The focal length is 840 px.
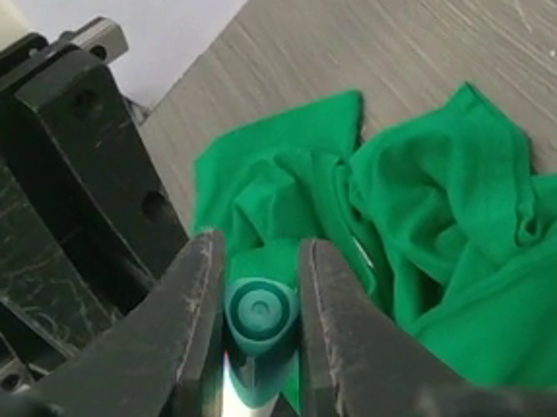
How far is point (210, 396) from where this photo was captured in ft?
0.315

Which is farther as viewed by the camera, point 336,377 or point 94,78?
point 94,78

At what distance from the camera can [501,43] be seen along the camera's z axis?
0.513 m

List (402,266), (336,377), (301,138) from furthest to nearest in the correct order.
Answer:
(301,138) → (402,266) → (336,377)

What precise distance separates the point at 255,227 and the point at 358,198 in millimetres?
81

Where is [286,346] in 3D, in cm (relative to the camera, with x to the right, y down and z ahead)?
(0.1, 2.0, 12.4)

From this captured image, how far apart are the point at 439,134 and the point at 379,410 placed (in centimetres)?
39.2

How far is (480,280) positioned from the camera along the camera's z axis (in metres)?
0.419

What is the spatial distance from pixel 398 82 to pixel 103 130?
38.1cm

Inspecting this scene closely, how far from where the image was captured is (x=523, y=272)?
39.9 cm

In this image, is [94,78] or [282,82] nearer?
[94,78]

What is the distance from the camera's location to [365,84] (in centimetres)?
58.3

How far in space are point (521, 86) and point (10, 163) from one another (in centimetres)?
35.7

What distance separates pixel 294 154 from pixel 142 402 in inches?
19.58

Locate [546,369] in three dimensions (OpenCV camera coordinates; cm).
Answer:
(12.7, 7.6, 40.2)

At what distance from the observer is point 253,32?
69.9 centimetres

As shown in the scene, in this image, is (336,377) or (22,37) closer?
(336,377)

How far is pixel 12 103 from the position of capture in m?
0.203

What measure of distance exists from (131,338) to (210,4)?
715 millimetres

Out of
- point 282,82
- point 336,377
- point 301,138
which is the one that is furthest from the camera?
point 282,82

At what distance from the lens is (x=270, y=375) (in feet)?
0.417

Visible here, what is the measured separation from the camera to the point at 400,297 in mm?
463

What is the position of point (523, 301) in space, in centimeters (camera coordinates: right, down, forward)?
(11.6, 4.3, 40.0)
